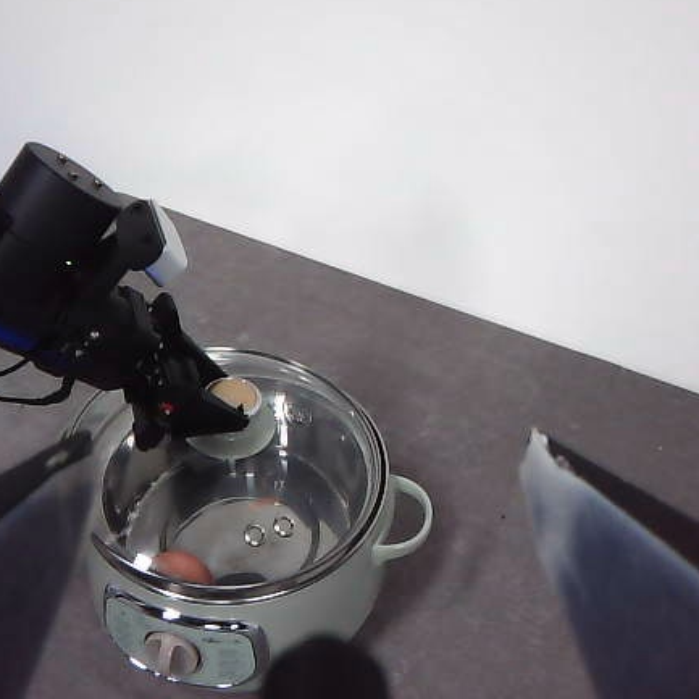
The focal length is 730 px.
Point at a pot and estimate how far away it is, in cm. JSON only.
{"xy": [238, 546], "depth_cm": 63.6}
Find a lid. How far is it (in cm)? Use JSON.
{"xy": [200, 520], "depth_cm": 65.5}
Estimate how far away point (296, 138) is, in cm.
94.9
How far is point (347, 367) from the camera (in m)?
0.859
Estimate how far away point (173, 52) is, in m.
0.972
